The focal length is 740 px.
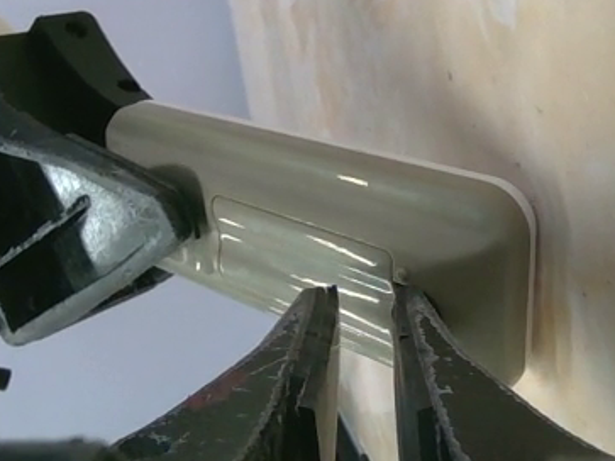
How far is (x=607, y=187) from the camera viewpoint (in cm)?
11.3

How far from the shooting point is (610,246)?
11.6cm

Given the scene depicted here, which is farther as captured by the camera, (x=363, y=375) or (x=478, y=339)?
(x=363, y=375)

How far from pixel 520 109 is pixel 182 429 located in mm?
91

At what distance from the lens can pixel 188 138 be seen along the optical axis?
0.19 metres

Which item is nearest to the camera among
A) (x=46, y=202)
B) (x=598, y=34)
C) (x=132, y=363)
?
(x=598, y=34)

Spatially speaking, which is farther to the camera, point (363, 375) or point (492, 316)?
point (363, 375)

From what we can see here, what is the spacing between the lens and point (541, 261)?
144 mm

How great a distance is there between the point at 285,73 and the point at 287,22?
0.136ft

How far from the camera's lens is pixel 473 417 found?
82 mm

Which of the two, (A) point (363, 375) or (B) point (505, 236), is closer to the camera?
(B) point (505, 236)

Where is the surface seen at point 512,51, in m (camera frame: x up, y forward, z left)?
(0.034, 0.136, -0.039)

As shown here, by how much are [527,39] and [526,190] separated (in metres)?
0.03

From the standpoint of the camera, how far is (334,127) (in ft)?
1.05

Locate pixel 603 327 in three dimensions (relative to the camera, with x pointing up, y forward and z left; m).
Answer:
(-0.017, 0.125, -0.052)

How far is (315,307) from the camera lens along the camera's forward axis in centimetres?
12.6

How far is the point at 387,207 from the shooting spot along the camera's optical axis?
152mm

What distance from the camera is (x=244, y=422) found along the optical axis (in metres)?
0.08

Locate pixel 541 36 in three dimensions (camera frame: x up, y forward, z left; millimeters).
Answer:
(34, 124, -41)

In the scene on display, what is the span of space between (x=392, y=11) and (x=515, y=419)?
14.7 cm

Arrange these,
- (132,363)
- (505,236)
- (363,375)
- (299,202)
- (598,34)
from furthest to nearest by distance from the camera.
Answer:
(132,363), (363,375), (299,202), (505,236), (598,34)

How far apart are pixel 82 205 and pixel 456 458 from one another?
16.3 centimetres

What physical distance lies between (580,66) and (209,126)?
100 mm
